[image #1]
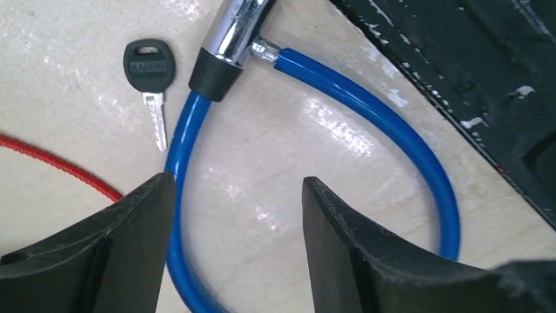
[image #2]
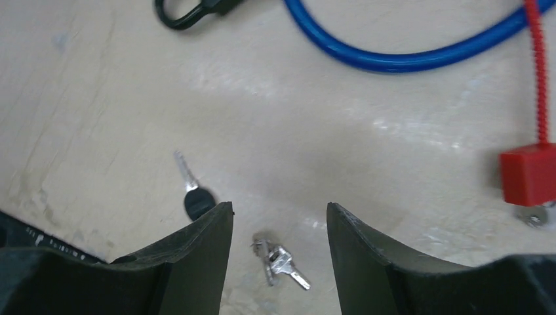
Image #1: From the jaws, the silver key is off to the left as seen in the photo.
